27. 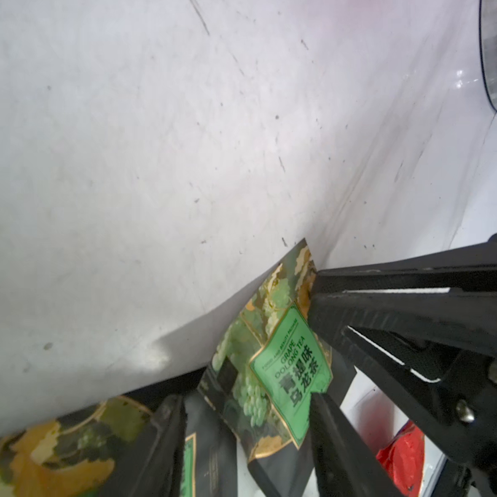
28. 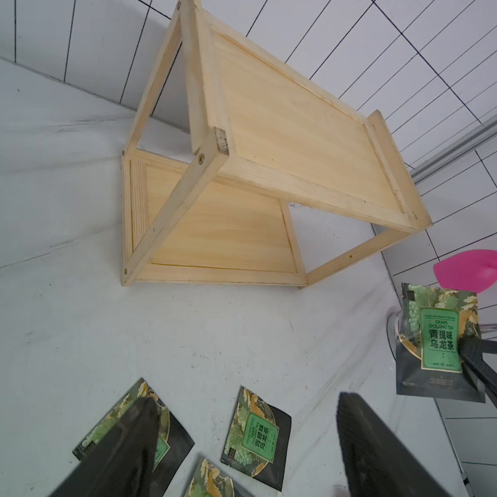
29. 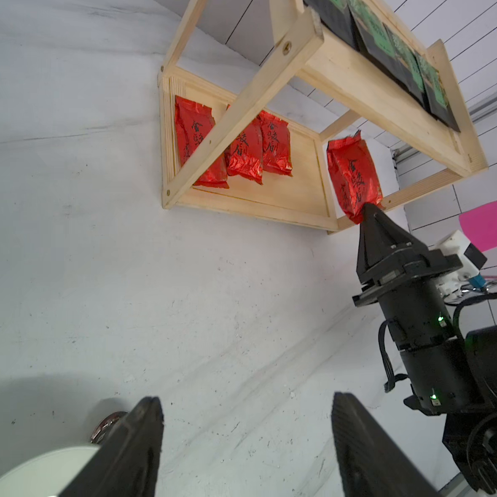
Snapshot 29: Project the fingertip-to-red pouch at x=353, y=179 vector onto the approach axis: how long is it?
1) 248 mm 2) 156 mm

1) 248 mm

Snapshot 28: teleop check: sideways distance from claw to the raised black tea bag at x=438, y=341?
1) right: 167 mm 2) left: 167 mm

1) right: 167 mm

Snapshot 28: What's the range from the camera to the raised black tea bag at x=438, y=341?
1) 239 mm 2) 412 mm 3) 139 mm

1) 239 mm

